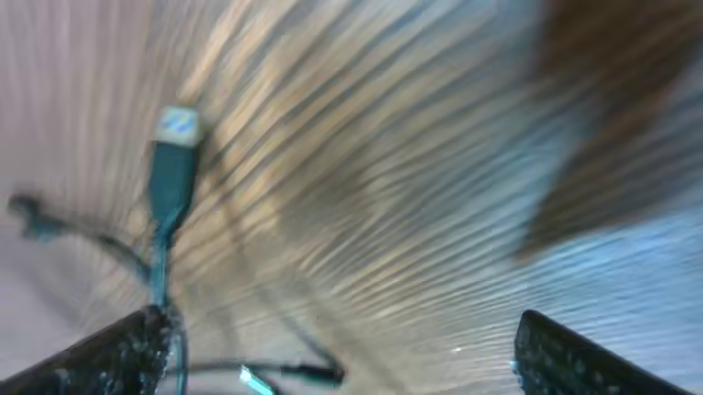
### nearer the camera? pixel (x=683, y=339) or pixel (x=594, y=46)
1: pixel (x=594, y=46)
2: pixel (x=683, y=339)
1

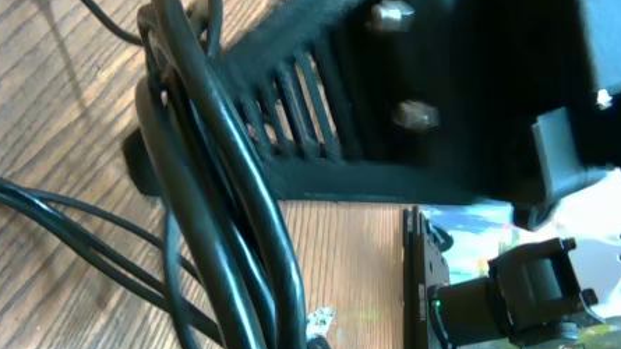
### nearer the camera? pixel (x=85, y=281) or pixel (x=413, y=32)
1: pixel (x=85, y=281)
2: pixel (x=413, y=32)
2

